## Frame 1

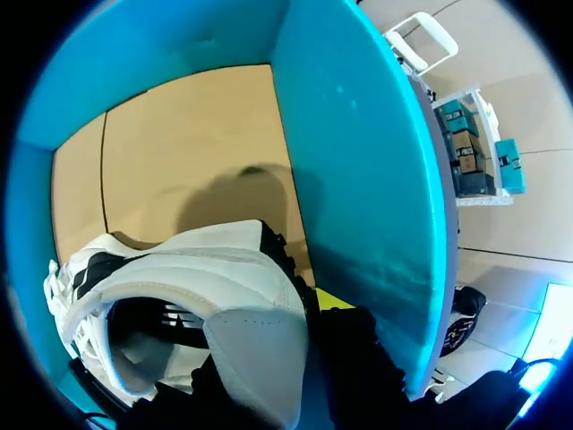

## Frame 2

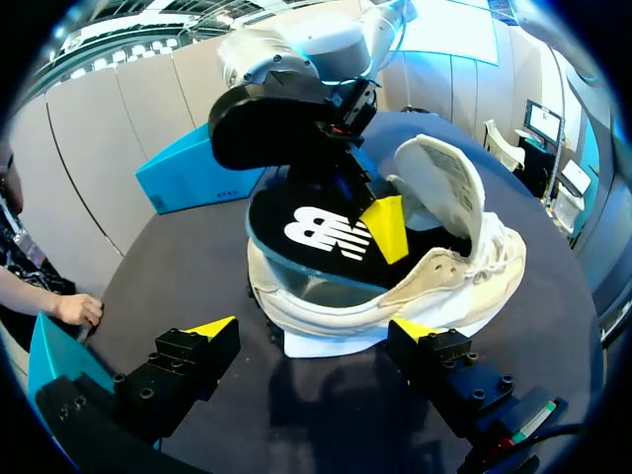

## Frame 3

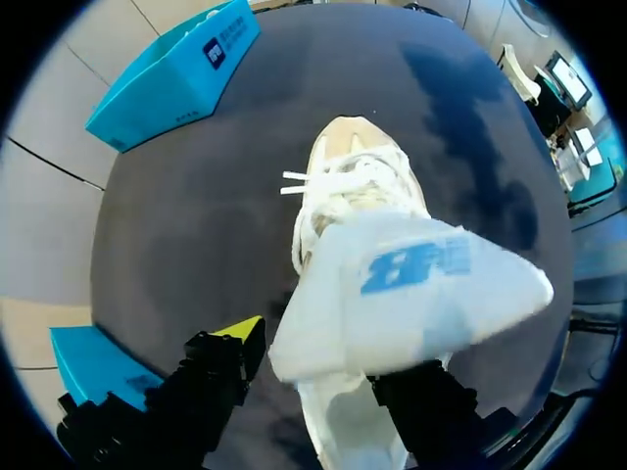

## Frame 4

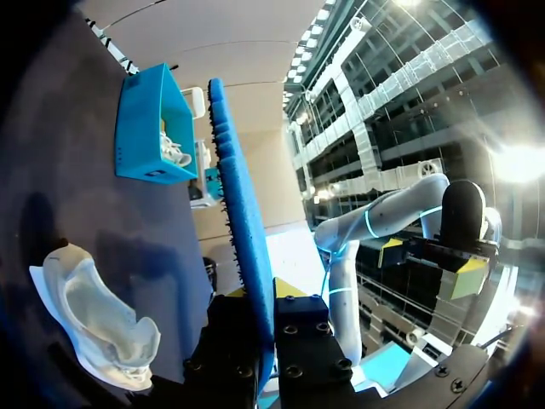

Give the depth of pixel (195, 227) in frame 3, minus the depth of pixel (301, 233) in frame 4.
-190.0 centimeters
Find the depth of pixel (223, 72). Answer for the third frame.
25.2 centimeters
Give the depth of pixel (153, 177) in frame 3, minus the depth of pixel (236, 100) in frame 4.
-193.5 centimeters
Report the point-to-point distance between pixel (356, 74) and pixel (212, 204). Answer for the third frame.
28.0 centimeters
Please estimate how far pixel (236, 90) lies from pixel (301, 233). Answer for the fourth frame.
208.5 centimeters
